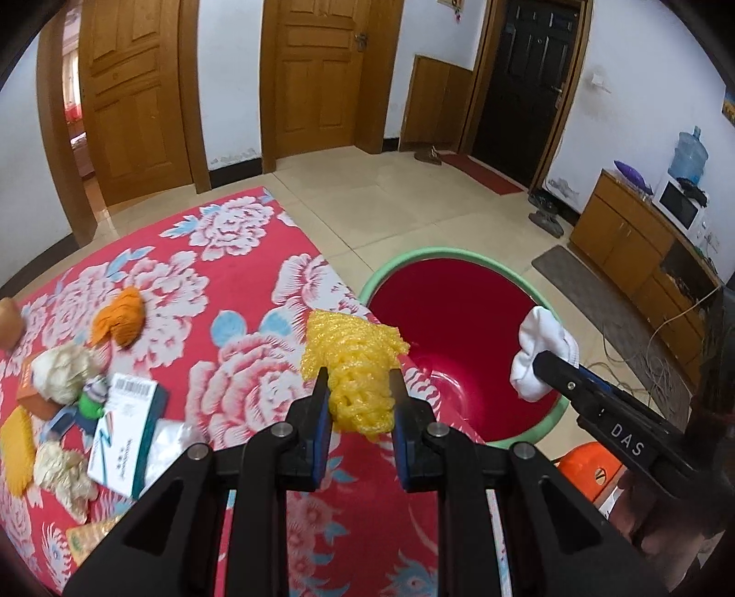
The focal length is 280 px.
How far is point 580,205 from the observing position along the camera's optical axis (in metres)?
1.628

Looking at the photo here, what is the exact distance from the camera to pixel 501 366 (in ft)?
1.268

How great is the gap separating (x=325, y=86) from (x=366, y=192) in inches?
38.64

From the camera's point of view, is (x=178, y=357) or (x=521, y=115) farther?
(x=521, y=115)

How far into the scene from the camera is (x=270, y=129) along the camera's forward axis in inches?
56.63

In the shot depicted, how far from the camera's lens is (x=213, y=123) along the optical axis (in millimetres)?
1191

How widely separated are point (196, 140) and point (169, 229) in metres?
1.414

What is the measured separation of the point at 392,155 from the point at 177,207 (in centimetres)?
164.1

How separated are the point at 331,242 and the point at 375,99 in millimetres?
1393

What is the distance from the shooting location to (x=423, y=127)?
205.6 cm

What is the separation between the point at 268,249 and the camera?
0.286 meters

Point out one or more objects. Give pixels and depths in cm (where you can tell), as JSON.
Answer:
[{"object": "floral tablecloth", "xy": [239, 257], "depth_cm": 27.2}, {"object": "orange wad", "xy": [118, 316]}, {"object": "yellow foam net", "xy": [356, 368]}, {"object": "red basin", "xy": [460, 317], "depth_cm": 40.2}]

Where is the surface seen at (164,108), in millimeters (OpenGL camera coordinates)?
(-1199, 1175, -1057)

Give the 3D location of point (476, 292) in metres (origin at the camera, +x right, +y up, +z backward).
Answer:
(0.151, 0.015, -0.362)

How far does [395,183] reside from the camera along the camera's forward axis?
65.66 inches

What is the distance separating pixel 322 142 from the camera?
1948 mm

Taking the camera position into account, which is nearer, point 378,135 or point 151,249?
point 151,249

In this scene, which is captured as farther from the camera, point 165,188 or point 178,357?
point 165,188
